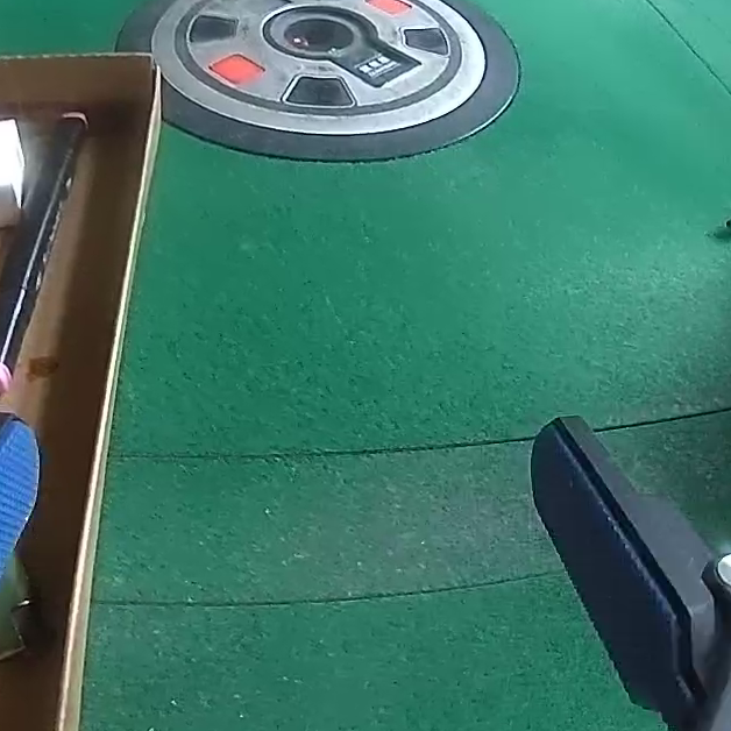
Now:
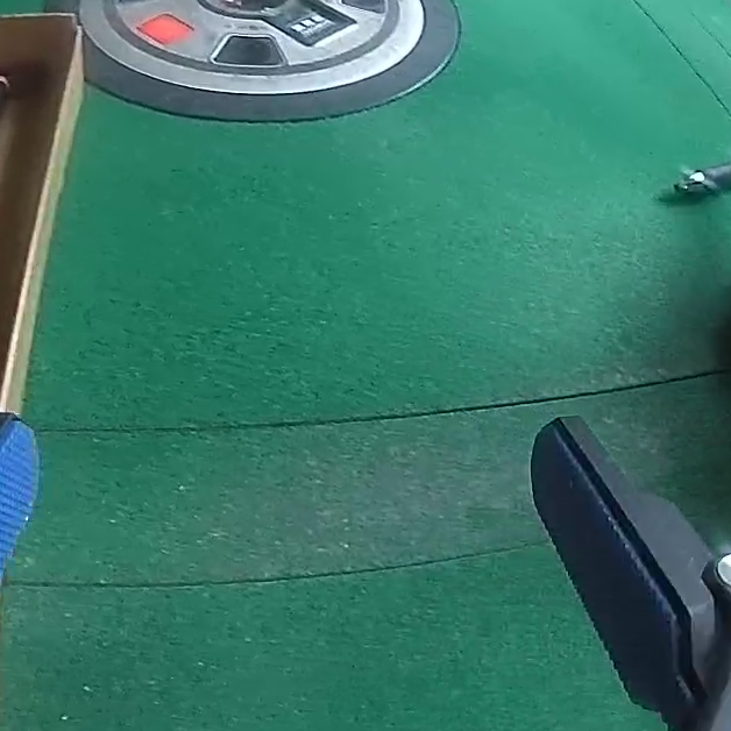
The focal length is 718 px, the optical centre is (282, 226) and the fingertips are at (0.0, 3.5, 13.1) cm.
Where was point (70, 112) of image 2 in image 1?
[152, 150]
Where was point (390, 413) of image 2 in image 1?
[464, 442]
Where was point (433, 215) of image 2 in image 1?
[501, 254]
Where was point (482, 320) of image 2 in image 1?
[548, 354]
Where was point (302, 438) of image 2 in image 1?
[381, 465]
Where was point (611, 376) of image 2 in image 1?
[670, 406]
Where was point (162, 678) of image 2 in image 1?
[247, 692]
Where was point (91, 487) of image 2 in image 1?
[181, 511]
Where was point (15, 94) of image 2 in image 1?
[94, 131]
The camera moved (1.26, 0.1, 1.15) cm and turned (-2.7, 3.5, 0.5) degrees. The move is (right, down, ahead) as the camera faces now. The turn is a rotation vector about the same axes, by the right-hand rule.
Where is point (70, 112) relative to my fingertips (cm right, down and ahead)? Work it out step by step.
Match in image 1: (152, 150)
Lens distortion: too large to triangulate
Depth by eye ~ 27.5 cm
Right of the camera ~ -8.5 cm
Down from the camera ~ -4.6 cm
From the fingertips = (right, down, depth) - fingertips = (-8.5, -4.6, 27.5) - (0.0, 3.5, 13.1) = (-8.5, -8.1, 14.4) cm
If I closed now, would that point be between the fingertips? no
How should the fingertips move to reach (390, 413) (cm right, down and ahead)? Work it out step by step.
Match in image 1: (464, 442)
Lens distortion: too large to triangulate
Depth by eye ~ 21.7 cm
Right of the camera ~ 3.4 cm
Down from the camera ~ 5.8 cm
From the fingertips = (right, down, depth) - fingertips = (3.4, 5.8, 21.7) - (0.0, 3.5, 13.1) = (3.4, 2.3, 8.6) cm
If I closed now, would that point be between the fingertips? no
